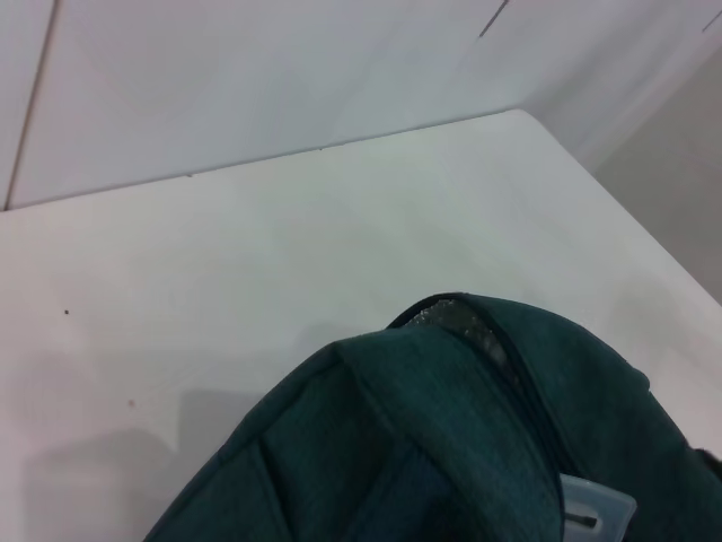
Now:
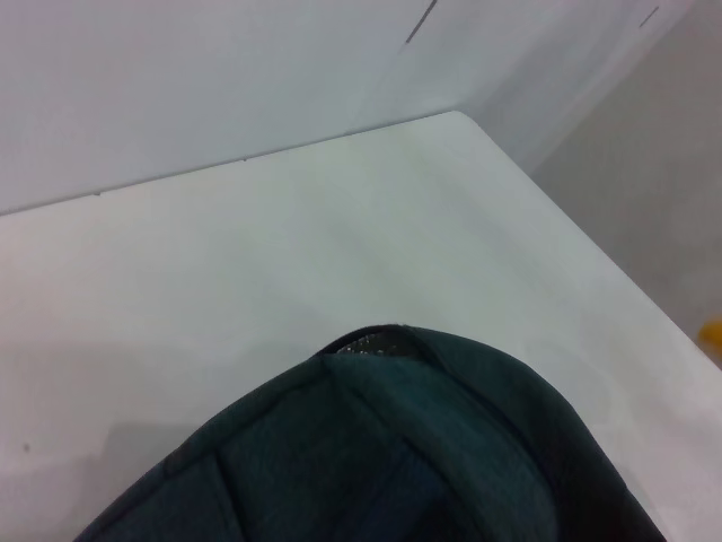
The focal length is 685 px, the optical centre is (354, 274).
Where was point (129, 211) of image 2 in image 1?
[216, 193]
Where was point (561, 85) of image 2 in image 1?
[621, 87]
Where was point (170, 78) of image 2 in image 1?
[264, 64]
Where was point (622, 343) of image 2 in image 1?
[688, 342]
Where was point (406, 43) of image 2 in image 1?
[478, 37]
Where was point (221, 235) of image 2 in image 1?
[300, 219]
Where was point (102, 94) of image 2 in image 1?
[203, 76]
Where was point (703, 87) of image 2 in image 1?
out of view
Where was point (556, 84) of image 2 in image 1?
[617, 86]
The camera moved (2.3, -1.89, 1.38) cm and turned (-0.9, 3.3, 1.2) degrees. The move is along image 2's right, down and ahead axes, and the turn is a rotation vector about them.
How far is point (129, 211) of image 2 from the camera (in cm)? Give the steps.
In image 1: (216, 193)
Lens distortion: small
With the camera's turn undone = (216, 193) rotated by (0.9, -3.3, -1.2) degrees = (172, 184)
Parallax in x = 172 − 129 = 43 px
Pixels from centre = 172 − 354 = -182 px
Depth = (focal length × move right − pixels from centre × move ahead) ÷ parallax = (685 × 2.3 − (-182) × 1.38) ÷ 43 = (1575.5 − (-251.16)) ÷ 43 = 1826.66 ÷ 43 = 42.5 cm
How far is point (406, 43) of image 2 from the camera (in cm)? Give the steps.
In image 1: (478, 37)
Lens distortion: small
With the camera's turn undone = (478, 37) rotated by (0.9, -3.3, -1.2) degrees = (433, 25)
Parallax in x = 433 − 406 = 27 px
Pixels from centre = 433 − 354 = 79 px
Depth = (focal length × move right − pixels from centre × move ahead) ÷ parallax = (685 × 2.3 − 79 × 1.38) ÷ 27 = (1575.5 − 109.02) ÷ 27 = 1466.48 ÷ 27 = 54.3 cm
